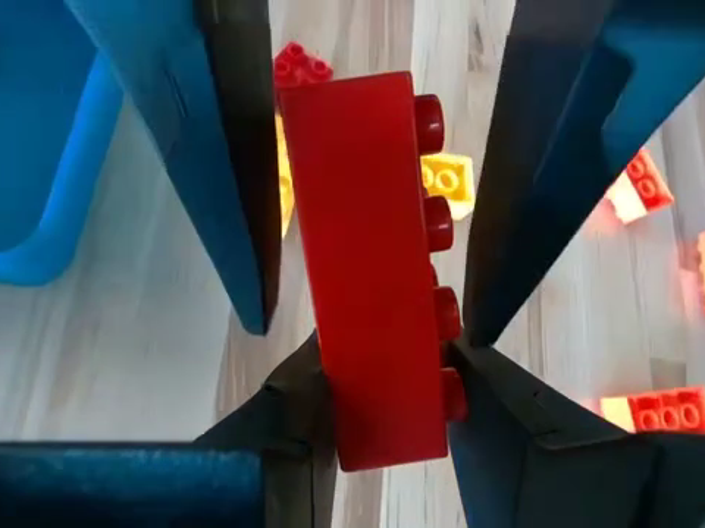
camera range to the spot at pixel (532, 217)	70 millimeters.
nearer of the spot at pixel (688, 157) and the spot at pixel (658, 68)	The spot at pixel (658, 68).
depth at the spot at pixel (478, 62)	344 millimeters.
